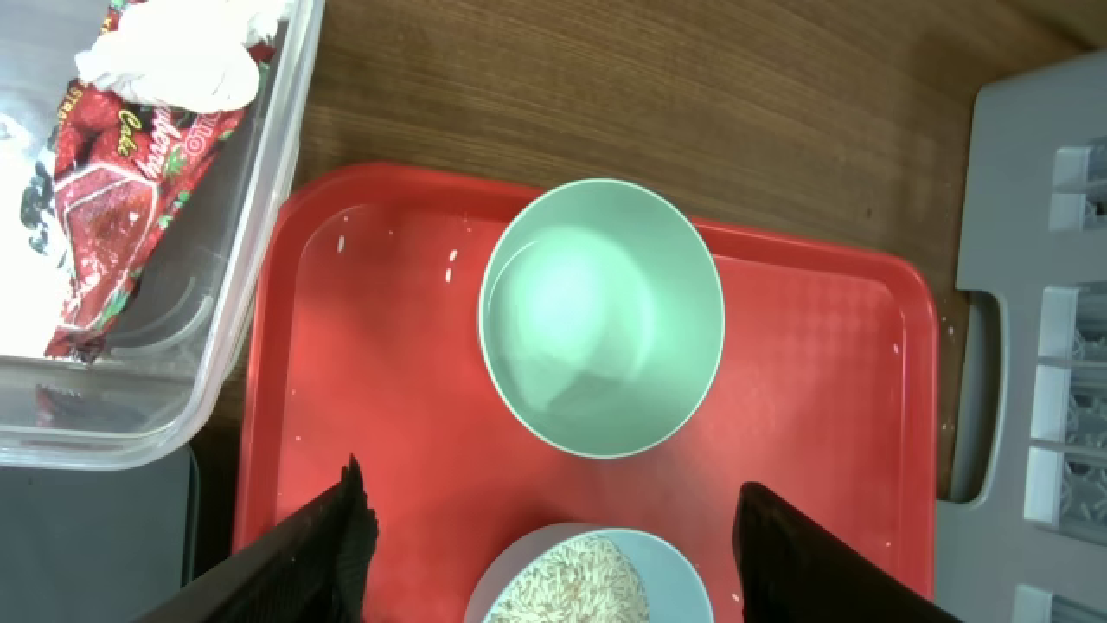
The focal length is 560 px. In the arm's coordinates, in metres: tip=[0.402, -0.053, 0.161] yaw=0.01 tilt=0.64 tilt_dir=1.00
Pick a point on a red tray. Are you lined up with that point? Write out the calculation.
Red tray: pixel (371, 390)
Where the gripper would land if lowered straight down: (408, 410)
Error right in the picture ≈ -0.016 m
Error up in the picture ≈ 0.010 m
Picture right, in the arm's axes = (cos(yaw), sin(yaw)) = (cos(0.01), sin(0.01)) = (1.000, 0.010)
Picture up, in the arm's axes = (-sin(yaw), cos(yaw)) = (-0.010, 1.000)
Move = error right × picture right + error up × picture up = -0.016 × (1.000, 0.010) + 0.010 × (-0.010, 1.000) = (-0.016, 0.010) m
Goal = tip + move = (0.402, -0.053) + (-0.016, 0.010) = (0.386, -0.043) m
Length of the move = √((-0.016)² + 0.010²) = 0.019 m
Lined up (within 0.02 m)? 0.019 < 0.02, so yes
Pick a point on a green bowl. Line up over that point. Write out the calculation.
Green bowl: pixel (601, 291)
Where the gripper would land if lowered straight down: (408, 410)
Error right in the picture ≈ 0.097 m
Error up in the picture ≈ 0.059 m
Picture right, in the arm's axes = (cos(yaw), sin(yaw)) = (cos(0.01), sin(0.01)) = (1.000, 0.010)
Picture up, in the arm's axes = (-sin(yaw), cos(yaw)) = (-0.010, 1.000)
Move = error right × picture right + error up × picture up = 0.097 × (1.000, 0.010) + 0.059 × (-0.010, 1.000) = (0.096, 0.060) m
Goal = tip + move = (0.402, -0.053) + (0.096, 0.060) = (0.498, 0.007) m
Length of the move = √(0.096² + 0.060²) = 0.113 m
Lined up already (within 0.02 m)? 0.113 ≥ 0.02, so no
